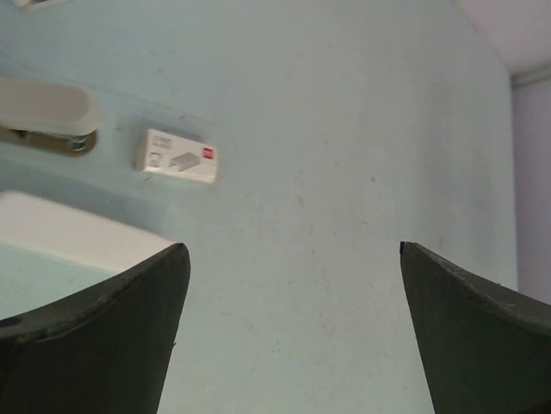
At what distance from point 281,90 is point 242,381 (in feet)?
0.872

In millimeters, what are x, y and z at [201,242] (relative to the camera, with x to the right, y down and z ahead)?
(-58, 28, 295)

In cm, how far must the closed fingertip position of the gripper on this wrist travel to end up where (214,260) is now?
16.3

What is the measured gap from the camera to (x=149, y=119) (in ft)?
0.913

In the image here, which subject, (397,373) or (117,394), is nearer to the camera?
(117,394)

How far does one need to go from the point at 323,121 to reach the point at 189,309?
9.27 inches

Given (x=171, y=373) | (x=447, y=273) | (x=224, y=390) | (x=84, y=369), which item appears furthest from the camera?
(x=224, y=390)

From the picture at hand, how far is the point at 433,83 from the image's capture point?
568 mm

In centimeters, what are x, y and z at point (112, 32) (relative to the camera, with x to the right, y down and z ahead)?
(-11.5, -12.3, 26.8)

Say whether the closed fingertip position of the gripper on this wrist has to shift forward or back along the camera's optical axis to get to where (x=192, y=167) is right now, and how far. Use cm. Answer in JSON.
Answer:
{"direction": "forward", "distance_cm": 12.6}

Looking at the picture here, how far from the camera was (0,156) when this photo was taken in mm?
221

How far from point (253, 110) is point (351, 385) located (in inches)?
11.73

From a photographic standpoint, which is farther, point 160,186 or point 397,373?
point 397,373

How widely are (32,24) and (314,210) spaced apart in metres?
0.263

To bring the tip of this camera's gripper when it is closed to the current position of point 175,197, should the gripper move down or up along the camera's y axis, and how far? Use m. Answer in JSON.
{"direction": "up", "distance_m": 0.026}

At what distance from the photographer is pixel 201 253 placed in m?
0.294

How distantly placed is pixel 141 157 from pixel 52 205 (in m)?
0.073

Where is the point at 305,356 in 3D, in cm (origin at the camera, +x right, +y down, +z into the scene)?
(2.9, 14.2, 35.0)

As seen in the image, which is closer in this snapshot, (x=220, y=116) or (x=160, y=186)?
(x=160, y=186)

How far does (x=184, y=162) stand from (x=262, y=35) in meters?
0.165

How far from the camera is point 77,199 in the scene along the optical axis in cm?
24.4

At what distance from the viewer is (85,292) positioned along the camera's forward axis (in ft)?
0.321

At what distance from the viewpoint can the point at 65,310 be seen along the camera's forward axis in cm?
8.4

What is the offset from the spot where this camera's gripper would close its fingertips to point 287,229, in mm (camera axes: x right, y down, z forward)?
(4, 3, 201)

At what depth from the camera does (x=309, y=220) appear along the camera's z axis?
14.56 inches

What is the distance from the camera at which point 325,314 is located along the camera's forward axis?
1.221ft

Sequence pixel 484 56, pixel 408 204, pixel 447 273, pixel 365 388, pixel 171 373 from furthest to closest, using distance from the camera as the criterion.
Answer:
pixel 484 56 > pixel 408 204 > pixel 365 388 > pixel 171 373 > pixel 447 273
